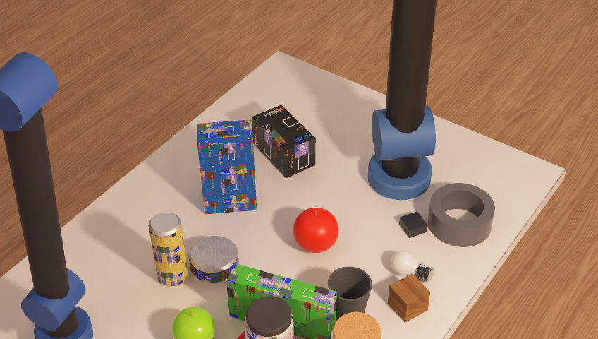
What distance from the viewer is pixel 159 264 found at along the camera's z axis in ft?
5.12

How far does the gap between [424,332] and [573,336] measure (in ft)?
3.00

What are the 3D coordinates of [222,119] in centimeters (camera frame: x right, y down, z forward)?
(-15.8, -10.3, 192.4)

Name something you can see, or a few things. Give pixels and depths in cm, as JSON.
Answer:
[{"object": "box", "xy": [284, 140], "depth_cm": 176.6}, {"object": "can", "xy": [168, 248], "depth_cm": 152.9}]

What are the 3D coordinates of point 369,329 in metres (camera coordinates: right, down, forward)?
(0.106, 0.238, 1.392)

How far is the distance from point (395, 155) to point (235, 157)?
290 mm

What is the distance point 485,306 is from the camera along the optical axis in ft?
7.75

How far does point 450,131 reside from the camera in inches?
74.40

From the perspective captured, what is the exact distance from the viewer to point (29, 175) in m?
1.22

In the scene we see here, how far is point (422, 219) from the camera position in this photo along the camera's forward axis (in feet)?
5.52

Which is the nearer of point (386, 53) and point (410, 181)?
point (410, 181)

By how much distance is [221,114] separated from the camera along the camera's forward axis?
6.350 feet

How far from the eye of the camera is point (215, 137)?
1.63 metres

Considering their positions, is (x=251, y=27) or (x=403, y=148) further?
(x=251, y=27)

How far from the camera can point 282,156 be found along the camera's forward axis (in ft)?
5.79

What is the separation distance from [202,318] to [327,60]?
178.9 cm

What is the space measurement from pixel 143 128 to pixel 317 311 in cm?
155.9
